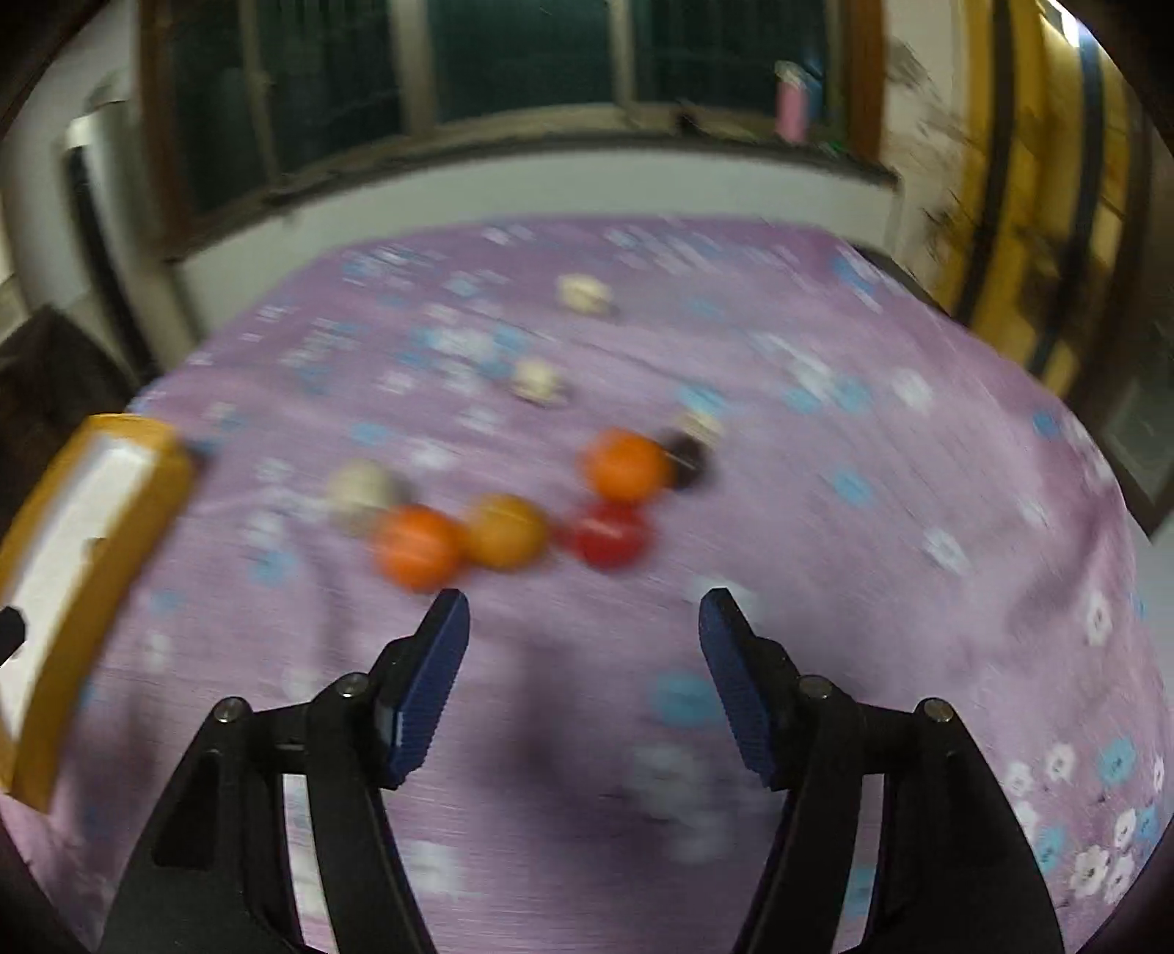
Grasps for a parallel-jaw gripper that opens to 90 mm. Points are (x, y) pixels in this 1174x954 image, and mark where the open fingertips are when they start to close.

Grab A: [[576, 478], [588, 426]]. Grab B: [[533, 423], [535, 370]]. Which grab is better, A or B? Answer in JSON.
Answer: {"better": "B", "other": "misses"}

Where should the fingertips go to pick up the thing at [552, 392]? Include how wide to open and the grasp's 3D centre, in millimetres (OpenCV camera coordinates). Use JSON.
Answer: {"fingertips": [[486, 412], [591, 375]], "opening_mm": 63, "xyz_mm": [-22, -50, 245]}

